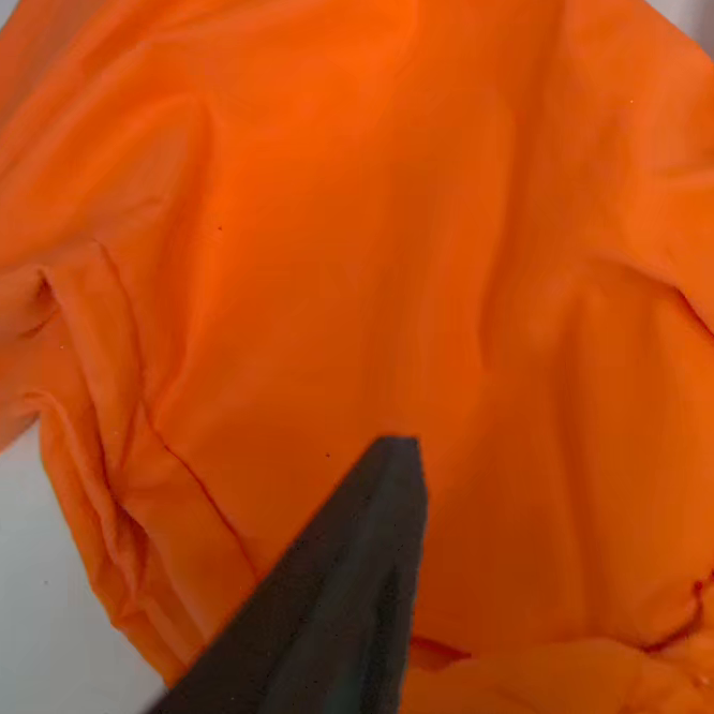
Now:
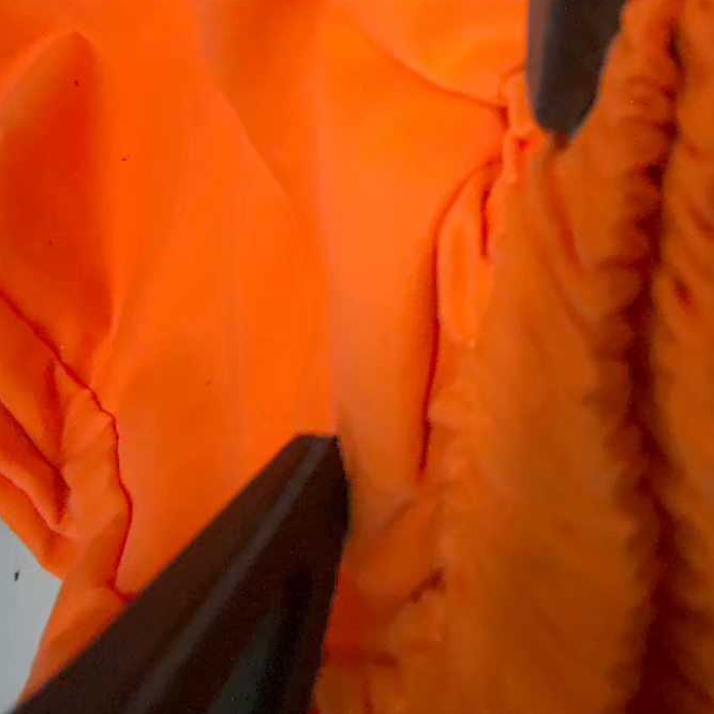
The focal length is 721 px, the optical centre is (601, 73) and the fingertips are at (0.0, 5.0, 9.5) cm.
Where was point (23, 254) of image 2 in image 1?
[157, 305]
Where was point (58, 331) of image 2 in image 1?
[149, 373]
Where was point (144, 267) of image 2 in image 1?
[243, 340]
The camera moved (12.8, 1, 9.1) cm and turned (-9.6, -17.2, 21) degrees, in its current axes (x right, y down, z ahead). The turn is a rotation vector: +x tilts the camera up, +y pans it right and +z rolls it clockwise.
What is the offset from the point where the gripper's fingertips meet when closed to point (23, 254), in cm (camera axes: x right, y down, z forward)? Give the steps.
Same point in image 1: (157, 305)
Lens distortion: small
With the camera's turn undone = (157, 305) rotated by (9.6, 17.2, -21) degrees = (497, 247)
Parallax in x = 497 - 23 = 474 px
Pixels from centre = 497 - 601 = -104 px
Depth = (focal length * move right - pixels from centre * move ahead) / parallax = (721 * 12.8 - (-104) * 9.1) / 474 = (9228.8 - (-946.4)) / 474 = 10175.2 / 474 = 21.5 cm
Right of the camera: about -17.3 cm
Down from the camera: about 5.1 cm
From the fingertips = (right, down, depth) - fingertips = (-17.3, 5.1, 21.5) - (0.0, 5.0, 9.5) = (-17.3, 0.1, 12.0) cm
Is that point where the fingertips would close? no
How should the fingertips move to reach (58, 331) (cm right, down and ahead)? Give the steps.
Same point in image 1: (149, 373)
Lens distortion: small
With the camera's turn undone = (149, 373) rotated by (9.6, 17.2, -21) degrees = (513, 300)
Parallax in x = 513 - 58 = 455 px
Pixels from centre = 513 - 601 = -88 px
Depth = (focal length * move right - pixels from centre * move ahead) / parallax = (721 * 12.8 - (-88) * 9.1) / 455 = (9228.8 - (-800.8)) / 455 = 10029.6 / 455 = 22.0 cm
Right of the camera: about -16.6 cm
Down from the camera: about 7.4 cm
From the fingertips = (right, down, depth) - fingertips = (-16.6, 7.4, 22.0) - (0.0, 5.0, 9.5) = (-16.6, 2.4, 12.5) cm
Is that point where the fingertips would close? no
